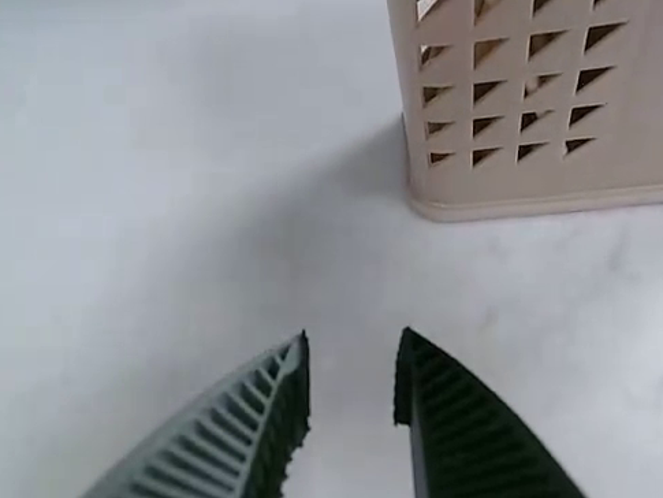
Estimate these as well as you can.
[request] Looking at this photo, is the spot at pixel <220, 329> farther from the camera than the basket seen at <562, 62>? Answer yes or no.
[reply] yes
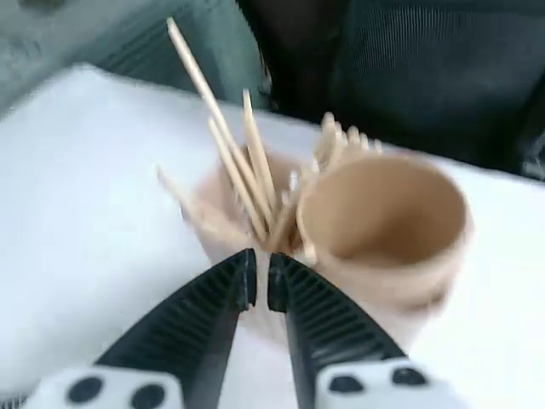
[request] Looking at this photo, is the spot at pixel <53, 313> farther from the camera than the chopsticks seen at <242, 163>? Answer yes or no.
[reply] yes
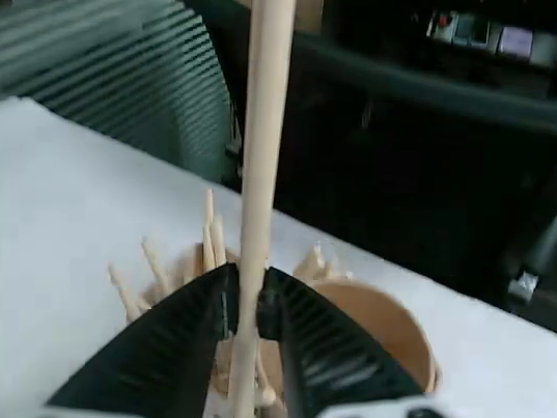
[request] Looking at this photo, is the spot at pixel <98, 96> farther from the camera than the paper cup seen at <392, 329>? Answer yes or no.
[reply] yes
